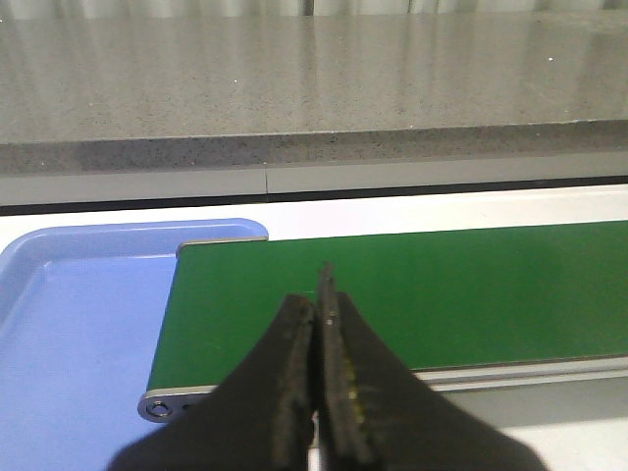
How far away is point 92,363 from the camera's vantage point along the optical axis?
40.0 centimetres

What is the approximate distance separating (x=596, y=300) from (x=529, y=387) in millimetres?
85

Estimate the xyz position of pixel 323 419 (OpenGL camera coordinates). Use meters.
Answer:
(0.001, -0.036, -0.084)

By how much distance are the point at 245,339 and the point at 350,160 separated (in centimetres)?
31.4

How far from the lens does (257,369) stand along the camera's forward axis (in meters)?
0.076

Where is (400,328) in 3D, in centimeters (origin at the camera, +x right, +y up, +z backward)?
(6.2, -8.2, -34.6)

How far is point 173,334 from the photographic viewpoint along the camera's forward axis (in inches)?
13.47

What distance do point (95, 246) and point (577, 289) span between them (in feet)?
1.495

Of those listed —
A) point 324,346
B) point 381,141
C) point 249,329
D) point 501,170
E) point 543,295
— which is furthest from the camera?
point 501,170

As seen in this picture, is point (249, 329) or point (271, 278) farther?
point (271, 278)

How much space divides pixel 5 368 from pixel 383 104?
50.1cm

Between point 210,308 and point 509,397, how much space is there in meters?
0.234

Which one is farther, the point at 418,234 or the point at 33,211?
the point at 33,211

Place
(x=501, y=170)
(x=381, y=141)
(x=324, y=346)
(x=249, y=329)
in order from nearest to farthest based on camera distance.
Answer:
(x=324, y=346) < (x=249, y=329) < (x=381, y=141) < (x=501, y=170)

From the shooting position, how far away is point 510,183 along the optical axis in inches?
24.88

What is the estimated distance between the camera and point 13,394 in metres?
0.374

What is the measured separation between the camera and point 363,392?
0.068 metres

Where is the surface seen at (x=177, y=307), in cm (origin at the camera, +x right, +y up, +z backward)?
(-10.4, -7.1, -36.3)

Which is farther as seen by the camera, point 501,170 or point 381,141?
point 501,170

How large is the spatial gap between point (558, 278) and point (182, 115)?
1.515ft

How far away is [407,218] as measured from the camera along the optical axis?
583 millimetres

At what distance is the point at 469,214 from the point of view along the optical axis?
23.18 inches

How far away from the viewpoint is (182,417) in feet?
0.210
